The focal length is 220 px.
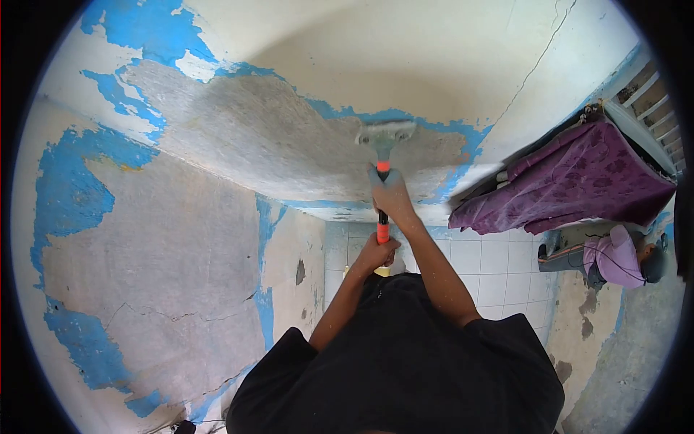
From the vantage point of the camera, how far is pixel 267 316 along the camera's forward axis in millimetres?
991

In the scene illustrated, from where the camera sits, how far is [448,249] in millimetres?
1822

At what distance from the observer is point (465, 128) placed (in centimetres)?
32.1

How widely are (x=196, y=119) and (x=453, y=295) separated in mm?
584

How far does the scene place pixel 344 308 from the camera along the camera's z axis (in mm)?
449

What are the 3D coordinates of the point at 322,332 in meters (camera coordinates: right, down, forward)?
(-0.063, 0.226, 0.430)

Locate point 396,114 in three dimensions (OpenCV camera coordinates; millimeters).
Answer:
(71, -175, 316)

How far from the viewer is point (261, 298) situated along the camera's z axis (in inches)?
37.40

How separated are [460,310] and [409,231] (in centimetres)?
18.6

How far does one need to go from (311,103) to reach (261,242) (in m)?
0.815

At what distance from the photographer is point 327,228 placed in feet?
6.197

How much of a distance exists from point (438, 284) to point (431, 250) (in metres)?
0.067

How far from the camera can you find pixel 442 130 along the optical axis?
34.3cm

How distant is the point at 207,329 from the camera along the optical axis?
0.586 m

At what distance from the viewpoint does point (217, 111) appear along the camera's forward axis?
29.3 centimetres

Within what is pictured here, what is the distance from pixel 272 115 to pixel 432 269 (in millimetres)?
390

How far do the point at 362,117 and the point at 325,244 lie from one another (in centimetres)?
165.7

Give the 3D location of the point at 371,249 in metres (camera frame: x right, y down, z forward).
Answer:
(0.041, 0.052, 0.479)
